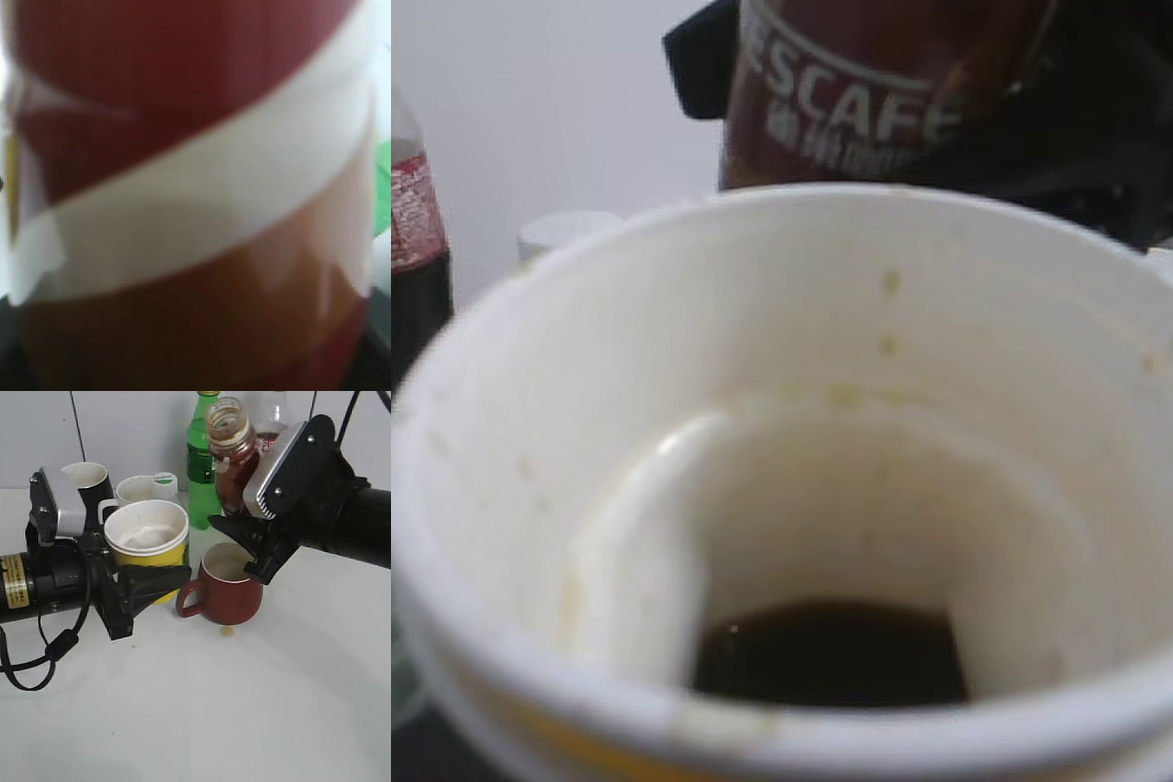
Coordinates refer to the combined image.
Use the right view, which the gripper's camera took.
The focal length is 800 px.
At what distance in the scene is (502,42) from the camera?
1.673ft

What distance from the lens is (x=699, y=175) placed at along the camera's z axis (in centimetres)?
71.9

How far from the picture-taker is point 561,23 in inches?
21.28

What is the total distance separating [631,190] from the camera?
649mm

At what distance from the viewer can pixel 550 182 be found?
57.6 cm

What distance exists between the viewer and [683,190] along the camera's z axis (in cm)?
70.5

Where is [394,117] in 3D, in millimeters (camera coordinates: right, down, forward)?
(-163, -116, 346)

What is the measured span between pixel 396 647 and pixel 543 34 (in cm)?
46.1

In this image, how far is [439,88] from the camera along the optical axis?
1.591 ft

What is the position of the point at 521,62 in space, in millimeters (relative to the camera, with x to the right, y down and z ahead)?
(-169, -214, 526)

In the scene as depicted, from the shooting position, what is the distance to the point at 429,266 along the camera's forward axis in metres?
0.362

